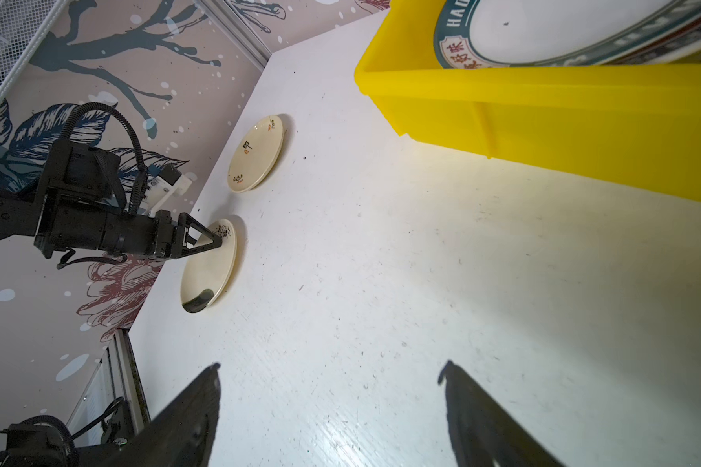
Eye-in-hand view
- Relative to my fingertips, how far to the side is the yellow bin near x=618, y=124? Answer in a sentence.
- In the left-right direction, the yellow bin is displaced from the claw by 143 millimetres right.
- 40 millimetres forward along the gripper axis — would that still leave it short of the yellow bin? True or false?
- true
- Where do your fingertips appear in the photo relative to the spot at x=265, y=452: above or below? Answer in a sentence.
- The fingertips appear above the spot at x=265, y=452 in the photo.
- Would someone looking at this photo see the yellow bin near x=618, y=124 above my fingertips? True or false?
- True.
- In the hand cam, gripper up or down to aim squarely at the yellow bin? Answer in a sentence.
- For pointing at the yellow bin, the required shift in the wrist image is up.
